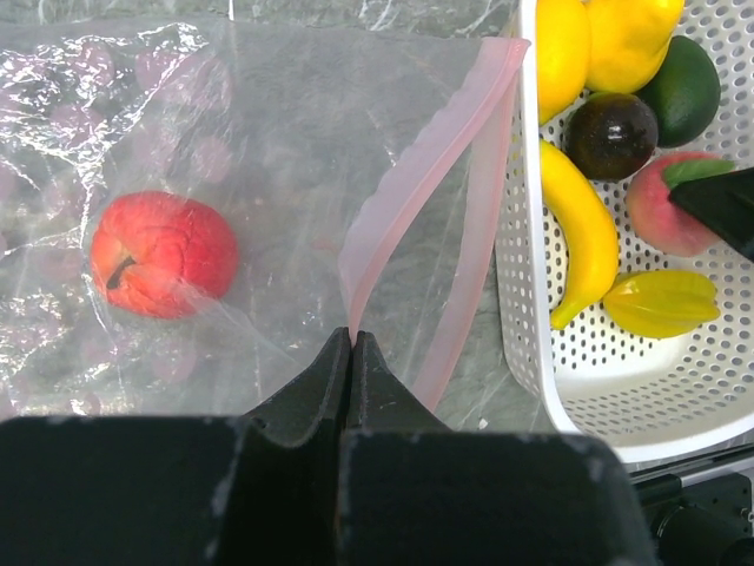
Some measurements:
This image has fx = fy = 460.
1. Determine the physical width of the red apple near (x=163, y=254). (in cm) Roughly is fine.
My estimate is 8 centimetres.
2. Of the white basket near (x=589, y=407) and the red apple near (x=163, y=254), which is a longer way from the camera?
The farther one is the white basket.
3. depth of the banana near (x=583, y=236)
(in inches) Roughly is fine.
Approximately 14 inches.
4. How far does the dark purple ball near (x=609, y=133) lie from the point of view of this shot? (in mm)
The depth is 331 millimetres.
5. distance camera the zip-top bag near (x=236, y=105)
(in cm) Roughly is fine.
Looks like 31 centimetres.
